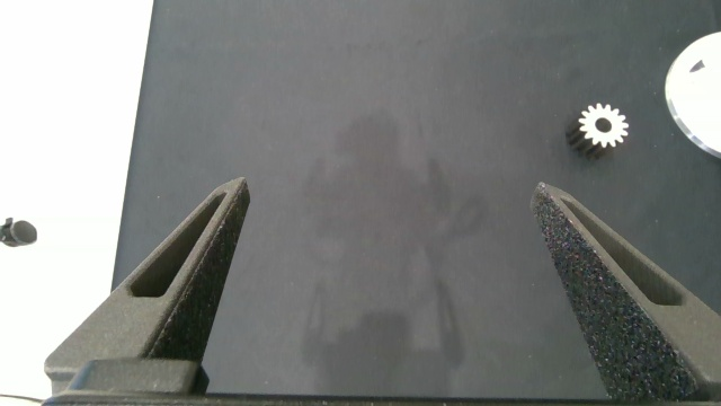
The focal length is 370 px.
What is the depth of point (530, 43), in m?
0.38
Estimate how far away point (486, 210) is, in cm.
33.8
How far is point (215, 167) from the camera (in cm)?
36.0
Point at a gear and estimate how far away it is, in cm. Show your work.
Position in the image: (599, 131)
Edges: (582, 115), (614, 147)
Size in the image = √((614 − 582)² + (147 − 115)²) = 45 px
Real size ≈ 3.9 cm
Distance = focal length × real size ÷ size in the image = 370 × 3.9 ÷ 45 = 32.1 cm
